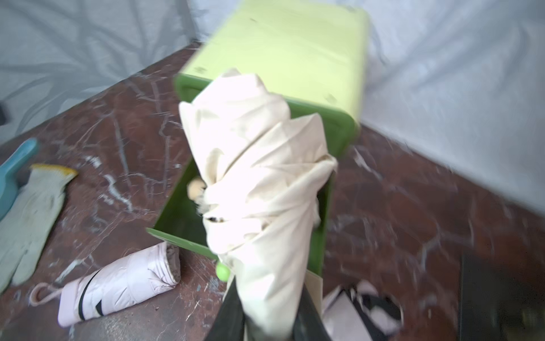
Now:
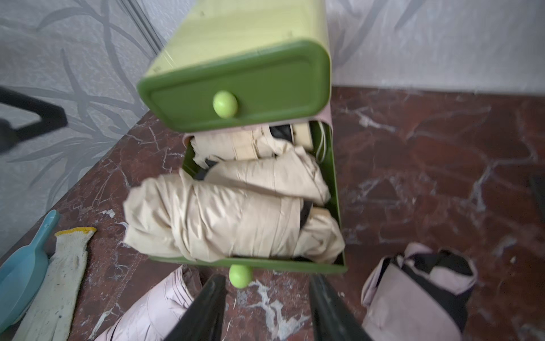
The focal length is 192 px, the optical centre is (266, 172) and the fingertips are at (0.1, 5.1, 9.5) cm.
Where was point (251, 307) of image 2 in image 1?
[221, 294]
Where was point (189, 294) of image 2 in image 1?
[169, 270]
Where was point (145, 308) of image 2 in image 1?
[125, 271]
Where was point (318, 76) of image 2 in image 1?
[341, 138]
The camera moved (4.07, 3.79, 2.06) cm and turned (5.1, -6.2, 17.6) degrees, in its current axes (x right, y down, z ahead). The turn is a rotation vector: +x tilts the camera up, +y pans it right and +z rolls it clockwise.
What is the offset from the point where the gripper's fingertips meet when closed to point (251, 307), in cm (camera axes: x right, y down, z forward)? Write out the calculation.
Same point in image 1: (221, 294)
Lens distortion: small, but non-square pixels can throw off triangulation
Estimated depth ≈ 25.7 cm
Right of the camera ≈ -1.9 cm
Down from the camera ≈ 16.9 cm
Offset = (right, down, depth) − fingertips = (-1.9, 16.9, 25.7) − (0.1, 5.1, 9.5) = (-2.0, 11.8, 16.2) cm
Would closing now pinch that exact spot? no
